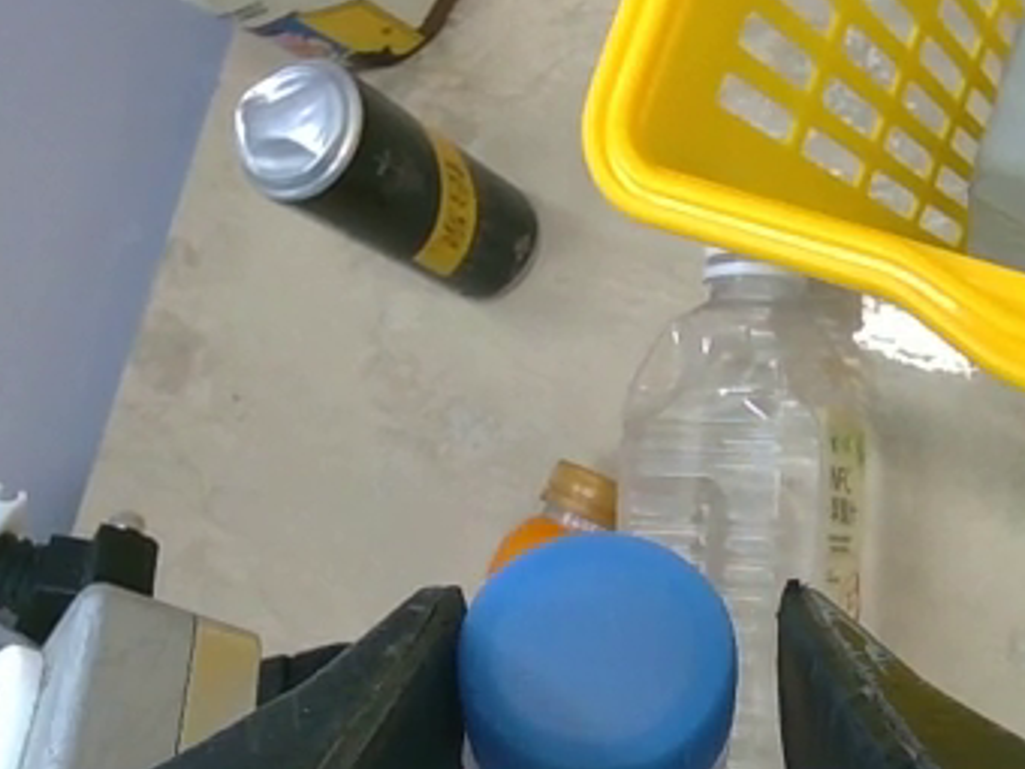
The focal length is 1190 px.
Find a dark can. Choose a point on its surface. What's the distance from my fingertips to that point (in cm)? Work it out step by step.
Where the fingertips would meet: at (618, 613), depth: about 14.9 cm
Dark can: at (327, 149), depth: about 42.7 cm
Forward = object depth - fingertip depth = 42.7 - 14.9 = 27.8 cm
Right of the fingertips: about -10.8 cm
Down from the fingertips: about -13.4 cm
Distance = sqrt(forward^2 + right^2 + down^2) = sqrt(27.8^2 + (-10.8)^2 + (-13.4)^2) = 32.7 cm
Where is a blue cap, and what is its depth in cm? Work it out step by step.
Position in the image: (595, 646)
Edges: (462, 686), (734, 686)
Apparent size = 734 - 462 = 272 px
Physical size: about 3.0 cm
Distance = focal length * physical size / apparent size = 1190 * 3.0 / 272 = 13.1 cm
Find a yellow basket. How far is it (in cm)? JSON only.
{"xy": [824, 7], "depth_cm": 31.4}
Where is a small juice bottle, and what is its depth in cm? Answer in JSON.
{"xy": [583, 499], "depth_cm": 49.4}
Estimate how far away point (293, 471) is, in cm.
61.5
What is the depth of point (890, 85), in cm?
36.2
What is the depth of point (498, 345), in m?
0.56
